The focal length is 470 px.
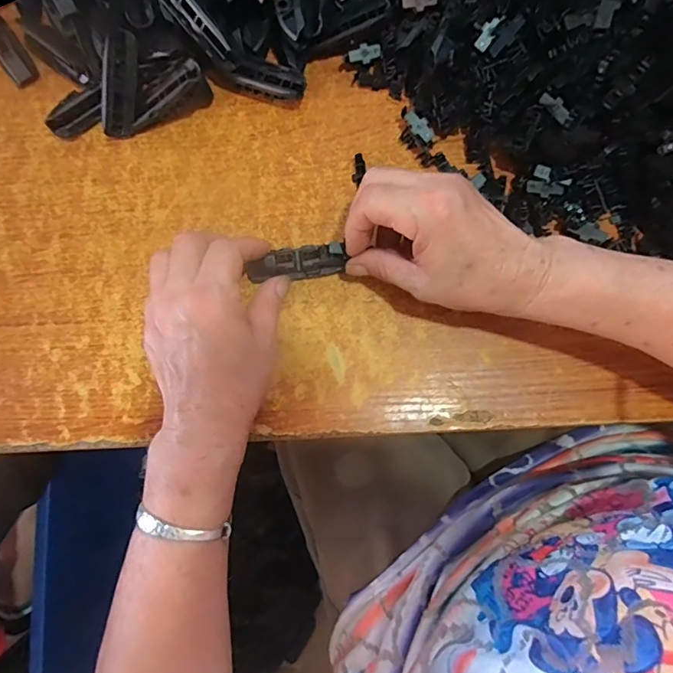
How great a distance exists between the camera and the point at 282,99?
1.207 feet

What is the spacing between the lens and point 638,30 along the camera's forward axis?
11.16 inches

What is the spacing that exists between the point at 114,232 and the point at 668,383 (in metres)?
0.415

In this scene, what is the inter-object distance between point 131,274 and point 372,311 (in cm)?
18.2

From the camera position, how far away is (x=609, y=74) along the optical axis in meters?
0.292

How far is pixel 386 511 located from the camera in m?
0.394

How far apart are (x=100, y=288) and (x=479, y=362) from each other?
0.283m

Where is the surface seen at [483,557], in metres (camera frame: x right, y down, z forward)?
(0.105, 0.157, 0.336)

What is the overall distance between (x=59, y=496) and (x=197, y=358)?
476mm

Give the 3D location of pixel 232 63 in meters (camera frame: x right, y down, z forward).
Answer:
(-0.079, -0.208, 0.352)

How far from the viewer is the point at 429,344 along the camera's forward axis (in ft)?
1.097

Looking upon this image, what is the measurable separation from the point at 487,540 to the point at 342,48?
0.395 metres

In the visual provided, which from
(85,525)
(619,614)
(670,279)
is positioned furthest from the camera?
(85,525)

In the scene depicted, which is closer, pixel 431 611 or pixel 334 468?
pixel 431 611

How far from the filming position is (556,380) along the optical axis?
0.329m

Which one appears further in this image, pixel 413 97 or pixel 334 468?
pixel 334 468

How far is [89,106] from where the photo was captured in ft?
1.185

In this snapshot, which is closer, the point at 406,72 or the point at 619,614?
the point at 619,614

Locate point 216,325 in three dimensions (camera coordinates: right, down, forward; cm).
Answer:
(-6.8, -0.6, 26.3)

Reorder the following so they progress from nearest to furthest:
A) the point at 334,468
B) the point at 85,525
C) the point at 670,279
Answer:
the point at 670,279
the point at 334,468
the point at 85,525

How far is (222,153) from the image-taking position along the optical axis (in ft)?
1.190

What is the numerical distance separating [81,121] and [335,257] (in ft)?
0.764

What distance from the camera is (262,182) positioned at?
0.358 m
